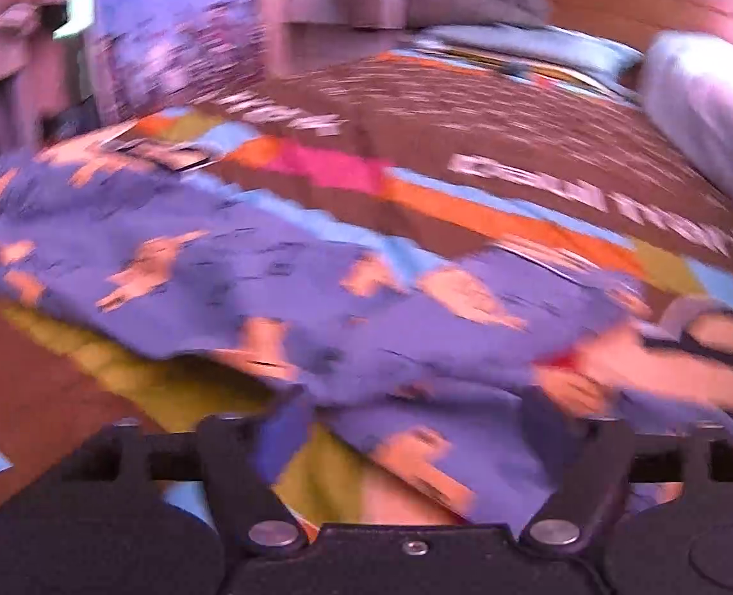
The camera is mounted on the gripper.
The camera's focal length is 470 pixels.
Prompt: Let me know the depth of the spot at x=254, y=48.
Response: 1219 mm

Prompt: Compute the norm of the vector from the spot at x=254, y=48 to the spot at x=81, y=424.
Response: 1295 mm

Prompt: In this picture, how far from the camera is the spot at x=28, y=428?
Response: 184 mm

